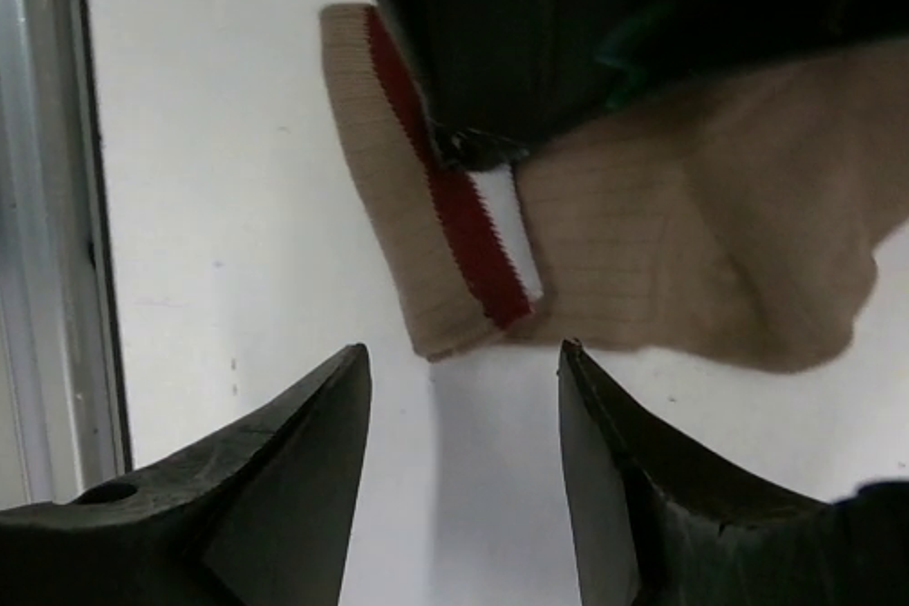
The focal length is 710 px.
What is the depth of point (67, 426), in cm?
20.9
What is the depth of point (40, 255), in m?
0.194
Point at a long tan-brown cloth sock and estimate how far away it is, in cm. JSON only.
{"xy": [711, 219], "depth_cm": 16.9}
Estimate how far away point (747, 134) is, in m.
0.163
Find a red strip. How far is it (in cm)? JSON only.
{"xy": [485, 268], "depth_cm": 15.4}
